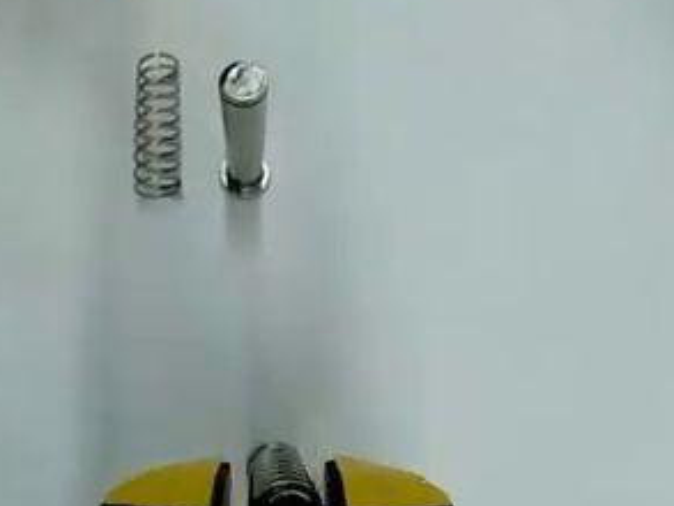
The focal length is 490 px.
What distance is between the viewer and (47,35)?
0.535 feet

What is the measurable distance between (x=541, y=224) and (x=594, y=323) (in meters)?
0.044

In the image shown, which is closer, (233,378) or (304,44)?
(233,378)

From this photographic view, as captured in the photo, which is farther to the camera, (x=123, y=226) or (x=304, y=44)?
(x=304, y=44)

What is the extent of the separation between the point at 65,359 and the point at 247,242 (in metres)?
0.070

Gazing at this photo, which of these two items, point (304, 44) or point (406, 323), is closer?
point (406, 323)

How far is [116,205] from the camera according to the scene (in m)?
0.150

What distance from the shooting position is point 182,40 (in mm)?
172

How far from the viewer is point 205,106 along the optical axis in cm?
16.5

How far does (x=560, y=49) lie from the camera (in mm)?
207

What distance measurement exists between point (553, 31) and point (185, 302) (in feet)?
0.695

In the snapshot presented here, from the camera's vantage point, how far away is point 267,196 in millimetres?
160

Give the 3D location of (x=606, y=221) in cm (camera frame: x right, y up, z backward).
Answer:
(11.5, 1.3, -18.4)

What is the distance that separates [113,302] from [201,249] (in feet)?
0.108

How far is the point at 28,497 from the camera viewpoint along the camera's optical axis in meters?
0.119

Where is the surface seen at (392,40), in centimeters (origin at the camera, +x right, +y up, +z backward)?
(2.5, 8.7, -18.8)

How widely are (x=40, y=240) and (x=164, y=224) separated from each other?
0.044m

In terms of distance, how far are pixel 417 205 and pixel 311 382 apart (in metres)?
0.070

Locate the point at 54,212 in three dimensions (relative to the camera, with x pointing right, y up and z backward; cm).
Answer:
(-9.5, 1.4, -14.5)

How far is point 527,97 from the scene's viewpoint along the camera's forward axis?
0.193m

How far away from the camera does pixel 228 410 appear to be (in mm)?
140
